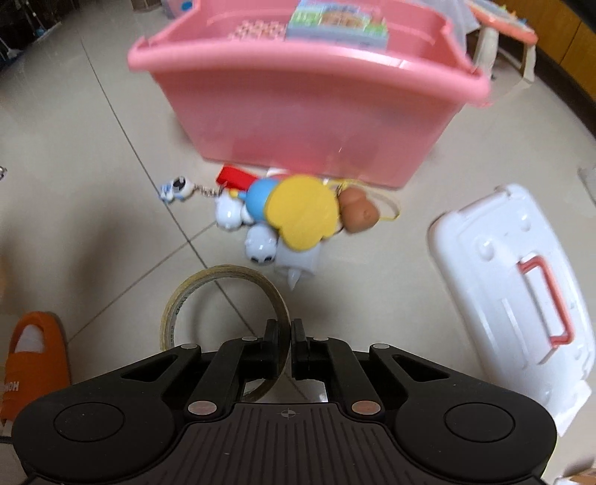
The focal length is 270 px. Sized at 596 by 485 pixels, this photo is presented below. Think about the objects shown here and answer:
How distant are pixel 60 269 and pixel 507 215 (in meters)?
0.537

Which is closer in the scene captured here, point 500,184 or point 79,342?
point 79,342

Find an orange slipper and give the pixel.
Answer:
(33,350)

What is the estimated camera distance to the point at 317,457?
42 millimetres

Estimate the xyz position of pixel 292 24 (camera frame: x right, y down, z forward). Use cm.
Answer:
(0.7, -20.4, 17.6)

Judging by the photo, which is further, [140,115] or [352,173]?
[140,115]

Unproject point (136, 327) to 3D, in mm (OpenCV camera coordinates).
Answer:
(-143, 64, 237)

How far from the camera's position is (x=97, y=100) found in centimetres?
38.7

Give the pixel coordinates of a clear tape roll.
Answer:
(193, 288)

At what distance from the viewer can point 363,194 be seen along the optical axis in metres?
0.251

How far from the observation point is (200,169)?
296 millimetres

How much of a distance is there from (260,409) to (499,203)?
1.094ft

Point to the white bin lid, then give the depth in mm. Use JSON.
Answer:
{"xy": [517, 272], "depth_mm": 219}

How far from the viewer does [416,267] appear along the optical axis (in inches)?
9.65

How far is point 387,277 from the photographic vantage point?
0.244 metres

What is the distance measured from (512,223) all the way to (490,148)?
14.2 cm

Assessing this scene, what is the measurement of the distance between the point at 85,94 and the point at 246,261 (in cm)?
55.7

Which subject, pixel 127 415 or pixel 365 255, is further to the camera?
pixel 365 255

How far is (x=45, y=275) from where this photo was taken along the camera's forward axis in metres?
0.261

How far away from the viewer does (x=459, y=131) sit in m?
0.310
